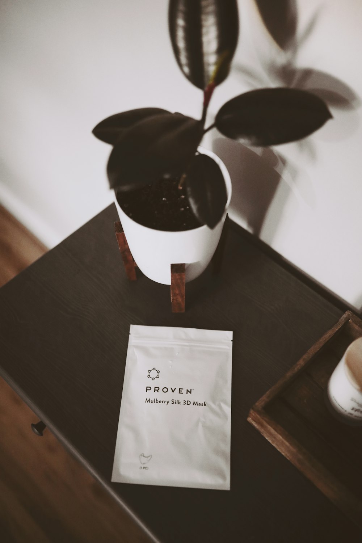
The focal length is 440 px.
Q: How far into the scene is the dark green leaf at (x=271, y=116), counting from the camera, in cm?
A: 45.5 cm
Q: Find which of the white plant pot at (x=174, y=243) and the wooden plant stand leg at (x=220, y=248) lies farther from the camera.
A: the wooden plant stand leg
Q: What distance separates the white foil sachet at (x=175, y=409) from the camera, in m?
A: 0.598 m
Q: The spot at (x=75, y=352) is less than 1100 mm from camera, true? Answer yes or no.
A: yes
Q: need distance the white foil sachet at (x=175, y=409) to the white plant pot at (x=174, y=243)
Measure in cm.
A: 23.3 cm
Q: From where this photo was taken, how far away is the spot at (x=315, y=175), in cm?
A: 58.2 cm
